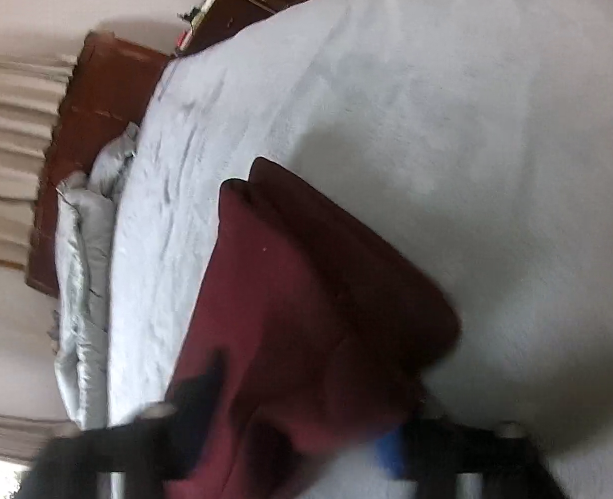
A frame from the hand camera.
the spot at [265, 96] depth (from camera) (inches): 9.4
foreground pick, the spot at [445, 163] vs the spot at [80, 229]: spot at [445, 163]
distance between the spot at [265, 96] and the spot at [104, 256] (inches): 50.1
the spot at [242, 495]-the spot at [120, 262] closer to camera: spot at [242, 495]
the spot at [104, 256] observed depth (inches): 45.6
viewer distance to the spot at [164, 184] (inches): 19.2
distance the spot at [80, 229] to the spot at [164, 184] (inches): 41.0
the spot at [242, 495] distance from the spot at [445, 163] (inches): 7.6
